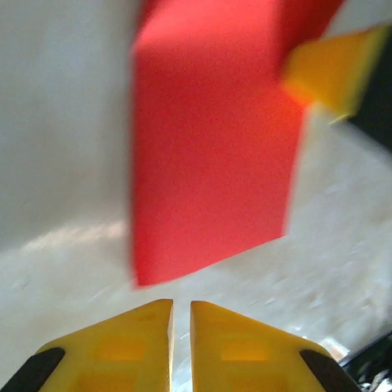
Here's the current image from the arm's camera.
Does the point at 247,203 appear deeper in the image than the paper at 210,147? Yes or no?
Yes
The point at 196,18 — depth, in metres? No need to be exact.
0.11
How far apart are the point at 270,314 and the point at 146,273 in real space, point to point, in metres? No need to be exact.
0.11
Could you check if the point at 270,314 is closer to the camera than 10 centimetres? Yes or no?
No
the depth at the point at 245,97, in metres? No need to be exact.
0.14
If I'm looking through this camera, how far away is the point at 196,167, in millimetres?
136
